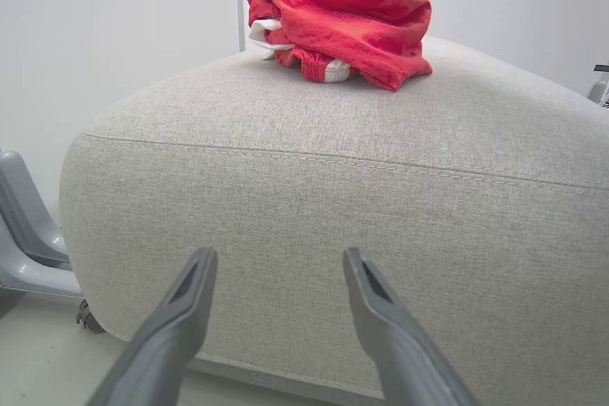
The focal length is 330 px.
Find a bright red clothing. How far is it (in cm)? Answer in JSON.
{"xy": [358, 26], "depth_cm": 27.4}
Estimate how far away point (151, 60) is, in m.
0.796
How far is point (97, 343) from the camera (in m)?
0.492
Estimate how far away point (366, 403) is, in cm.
34.7
